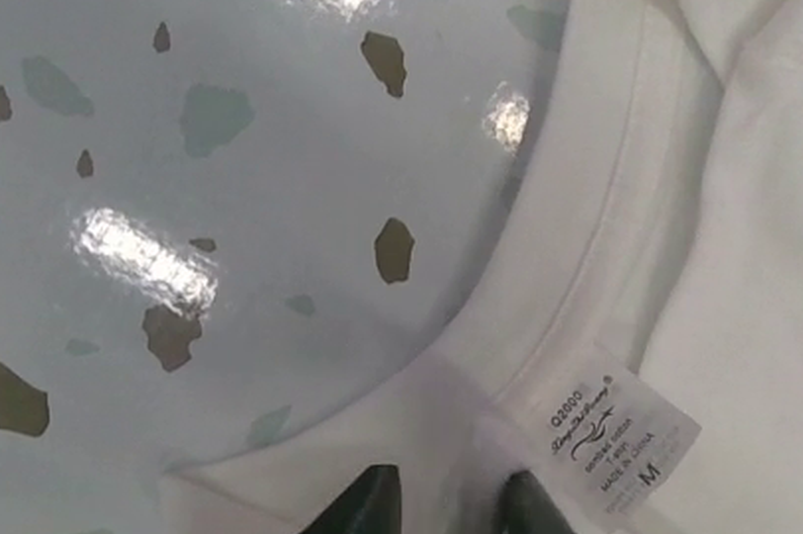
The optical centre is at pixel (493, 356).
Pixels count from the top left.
Input: Find the small tag in the camera frame (x forward, y right, z down) and report its coordinates in centimeters.
Output: [17.5, 2.6, 1.9]
